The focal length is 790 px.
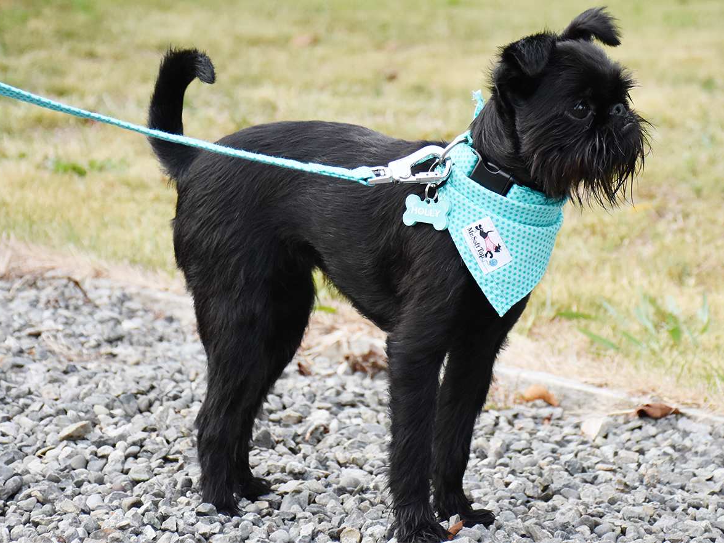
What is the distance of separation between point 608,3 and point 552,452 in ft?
45.9

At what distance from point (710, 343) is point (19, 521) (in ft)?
11.5

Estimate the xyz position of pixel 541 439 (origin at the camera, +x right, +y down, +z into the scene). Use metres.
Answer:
(0.87, 0.82, 3.84)

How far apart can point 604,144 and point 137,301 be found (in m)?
3.57

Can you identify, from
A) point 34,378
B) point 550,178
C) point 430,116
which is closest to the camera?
point 550,178

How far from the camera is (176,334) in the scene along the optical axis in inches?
192

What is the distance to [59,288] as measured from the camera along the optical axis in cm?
514

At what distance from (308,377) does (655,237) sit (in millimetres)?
3153

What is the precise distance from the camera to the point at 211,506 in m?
3.01

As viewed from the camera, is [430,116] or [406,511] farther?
[430,116]

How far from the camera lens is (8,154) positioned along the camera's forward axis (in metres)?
7.45

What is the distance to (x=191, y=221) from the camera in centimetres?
305

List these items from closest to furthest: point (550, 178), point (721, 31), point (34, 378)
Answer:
point (550, 178), point (34, 378), point (721, 31)

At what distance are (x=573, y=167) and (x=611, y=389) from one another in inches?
78.3

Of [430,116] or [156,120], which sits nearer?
[156,120]

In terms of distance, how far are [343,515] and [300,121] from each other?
154cm

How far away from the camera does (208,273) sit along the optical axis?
9.87ft

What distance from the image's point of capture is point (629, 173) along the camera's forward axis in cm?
255

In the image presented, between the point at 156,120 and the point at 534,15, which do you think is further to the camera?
the point at 534,15

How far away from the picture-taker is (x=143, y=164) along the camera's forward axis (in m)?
7.59

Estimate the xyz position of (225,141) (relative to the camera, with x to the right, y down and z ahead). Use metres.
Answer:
(-0.54, -0.51, 3.10)

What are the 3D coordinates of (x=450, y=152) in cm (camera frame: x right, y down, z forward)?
(31, -41, 274)

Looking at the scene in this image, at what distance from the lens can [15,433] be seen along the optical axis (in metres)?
3.46
